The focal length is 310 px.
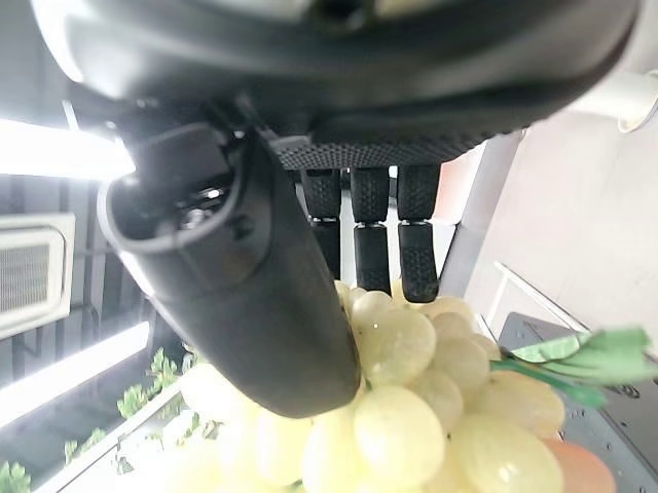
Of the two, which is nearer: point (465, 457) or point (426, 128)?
point (426, 128)

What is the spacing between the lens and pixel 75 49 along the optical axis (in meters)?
0.040

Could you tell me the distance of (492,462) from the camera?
78mm

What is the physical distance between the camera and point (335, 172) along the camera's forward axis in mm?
132

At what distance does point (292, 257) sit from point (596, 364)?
122 mm

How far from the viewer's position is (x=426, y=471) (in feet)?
0.231

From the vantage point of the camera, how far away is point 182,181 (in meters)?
0.051

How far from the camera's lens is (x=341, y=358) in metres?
0.073

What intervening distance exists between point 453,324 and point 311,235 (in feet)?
0.243

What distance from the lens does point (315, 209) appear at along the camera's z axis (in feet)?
0.464

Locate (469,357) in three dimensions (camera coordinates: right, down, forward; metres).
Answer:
(0.044, 0.032, 0.095)

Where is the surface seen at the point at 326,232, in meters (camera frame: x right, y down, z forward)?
(0.000, -0.011, 0.144)

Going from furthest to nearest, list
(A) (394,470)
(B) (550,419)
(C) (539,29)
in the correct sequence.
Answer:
1. (B) (550,419)
2. (A) (394,470)
3. (C) (539,29)

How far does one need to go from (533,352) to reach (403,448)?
7.6cm

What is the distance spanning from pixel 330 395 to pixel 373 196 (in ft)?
0.303

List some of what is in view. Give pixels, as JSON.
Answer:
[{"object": "grapes", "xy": [432, 400]}]

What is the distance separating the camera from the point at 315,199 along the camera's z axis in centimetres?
13.9

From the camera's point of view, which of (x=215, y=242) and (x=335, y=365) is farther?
(x=335, y=365)
